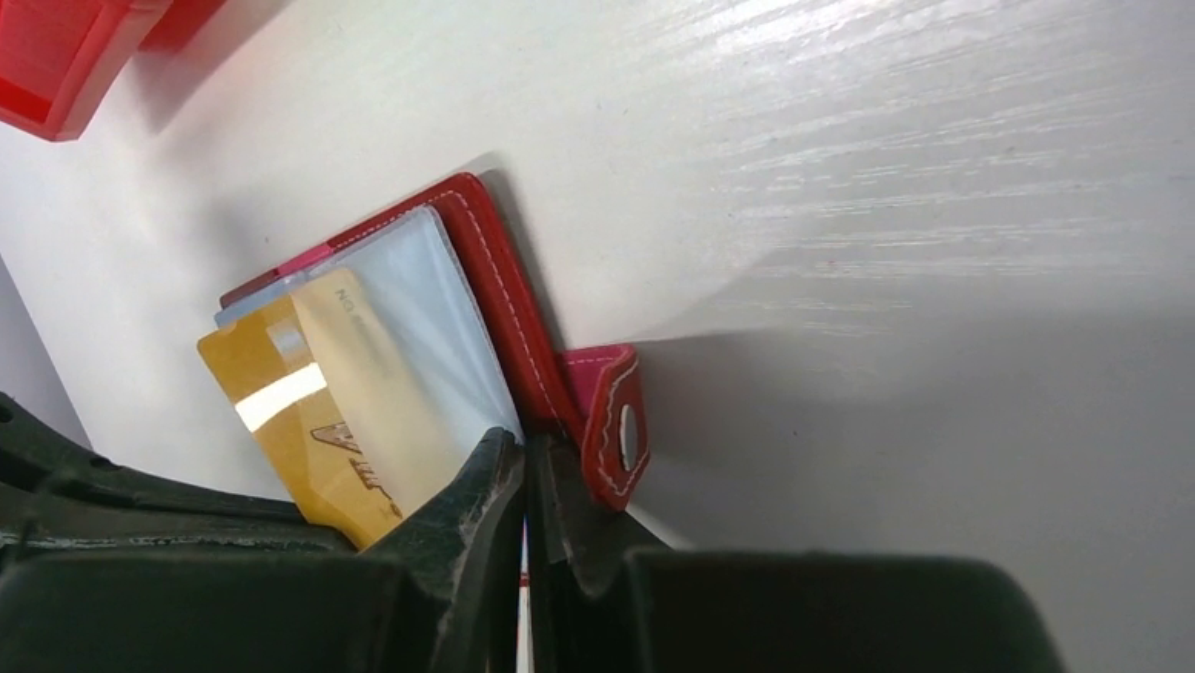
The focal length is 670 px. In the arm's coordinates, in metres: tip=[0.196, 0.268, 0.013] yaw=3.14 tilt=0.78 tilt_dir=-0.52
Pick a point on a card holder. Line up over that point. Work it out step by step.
Card holder: at (578, 387)
Where the gripper would land: (527, 447)
Error right in the image ≈ 0.009 m
Error up in the image ≈ 0.017 m
Image right, in the arm's axes = (cos(yaw), sin(yaw)) = (cos(3.14), sin(3.14)) = (-1.000, 0.002)
Image up, in the arm's axes = (-sin(yaw), cos(yaw)) = (-0.002, -1.000)
Move = error right · image right + error up · image up = 0.009 · (-1.000, 0.002) + 0.017 · (-0.002, -1.000) = (-0.009, -0.017) m
New position = tip + move = (0.196, 0.268) + (-0.009, -0.017) = (0.187, 0.251) m
Distance to move = √((-0.009)² + (-0.017)²) = 0.019 m
Lined up before moving (within 0.02 m)? 0.019 < 0.02, so yes
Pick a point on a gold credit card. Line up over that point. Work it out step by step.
Gold credit card: at (257, 354)
Where the gripper would land: (527, 447)
Error right in the image ≈ -0.076 m
Error up in the image ≈ 0.006 m
Image right, in the arm's axes = (cos(yaw), sin(yaw)) = (cos(3.14), sin(3.14)) = (-1.000, 0.002)
Image up, in the arm's axes = (-sin(yaw), cos(yaw)) = (-0.002, -1.000)
Move = error right · image right + error up · image up = -0.076 · (-1.000, 0.002) + 0.006 · (-0.002, -1.000) = (0.076, -0.006) m
New position = tip + move = (0.196, 0.268) + (0.076, -0.006) = (0.272, 0.262) m
Distance to move = √(0.076² + (-0.006)²) = 0.076 m
Lined up before moving (within 0.02 m)? 0.076 ≥ 0.02, so no
